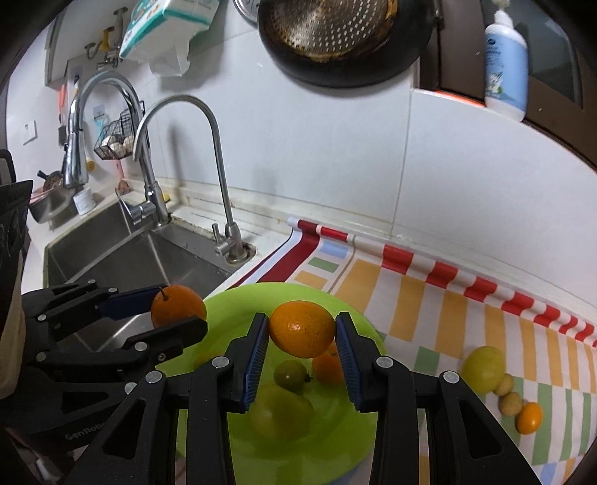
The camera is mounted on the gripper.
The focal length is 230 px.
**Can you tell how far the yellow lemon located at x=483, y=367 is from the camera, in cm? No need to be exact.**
Maybe 14cm.

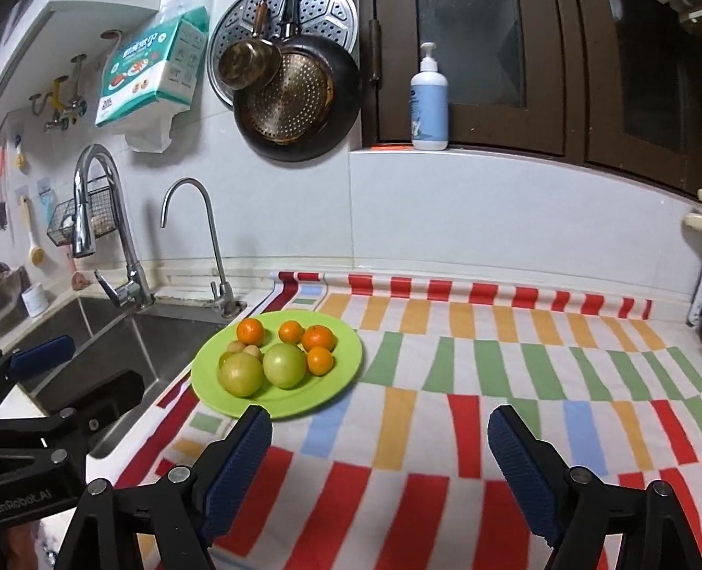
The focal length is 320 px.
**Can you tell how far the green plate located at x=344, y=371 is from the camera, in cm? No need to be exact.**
Maybe 35cm.

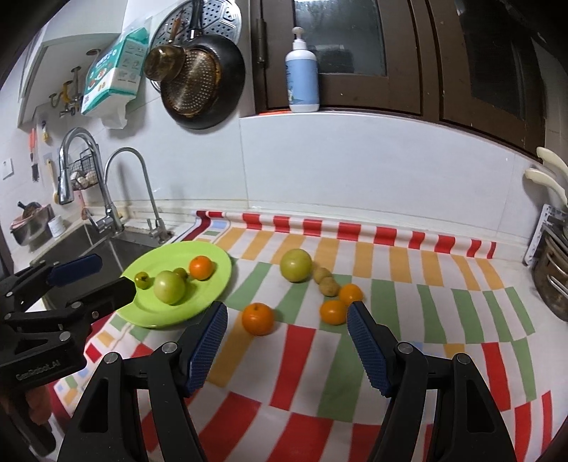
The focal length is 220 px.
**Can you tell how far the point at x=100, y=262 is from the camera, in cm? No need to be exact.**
Maybe 15cm.

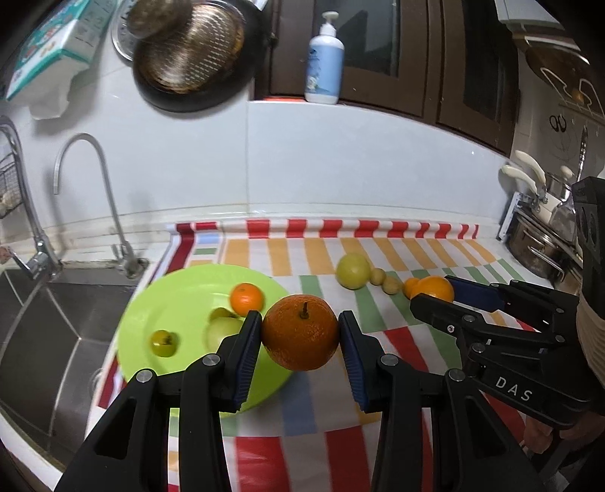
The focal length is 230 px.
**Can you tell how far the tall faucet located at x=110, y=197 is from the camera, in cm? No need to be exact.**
Maybe 26cm.

